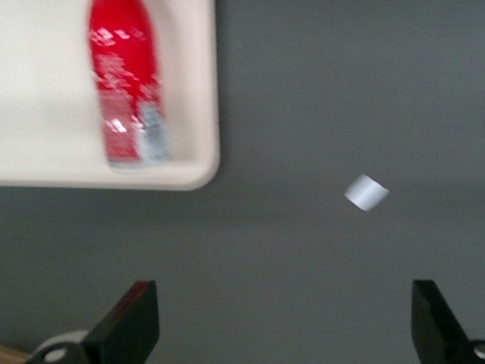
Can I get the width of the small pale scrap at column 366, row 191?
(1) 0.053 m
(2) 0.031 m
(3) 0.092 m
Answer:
2
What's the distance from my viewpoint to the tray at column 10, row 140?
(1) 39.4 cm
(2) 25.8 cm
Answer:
1
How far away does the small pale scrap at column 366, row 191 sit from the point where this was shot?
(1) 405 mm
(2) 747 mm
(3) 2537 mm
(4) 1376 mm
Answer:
1
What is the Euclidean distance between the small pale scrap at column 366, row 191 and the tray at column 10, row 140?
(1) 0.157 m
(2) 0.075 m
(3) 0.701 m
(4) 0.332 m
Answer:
4
